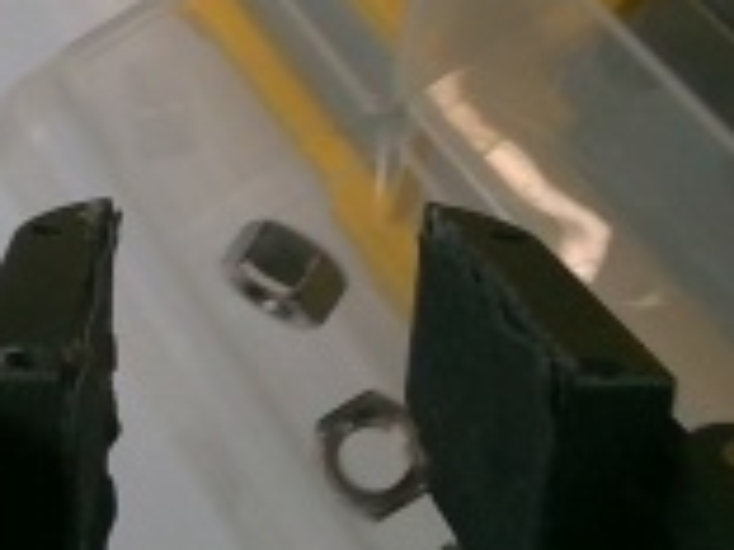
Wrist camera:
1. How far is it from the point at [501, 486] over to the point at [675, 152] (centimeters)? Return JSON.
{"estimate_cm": 8}
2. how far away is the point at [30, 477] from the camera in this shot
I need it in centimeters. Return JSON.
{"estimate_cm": 7}
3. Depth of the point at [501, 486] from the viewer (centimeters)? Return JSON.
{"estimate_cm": 9}
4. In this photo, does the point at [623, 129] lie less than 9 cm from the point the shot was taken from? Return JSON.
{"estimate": false}
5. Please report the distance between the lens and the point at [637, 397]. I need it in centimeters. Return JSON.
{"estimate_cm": 8}
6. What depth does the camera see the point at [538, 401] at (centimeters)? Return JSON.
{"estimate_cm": 8}
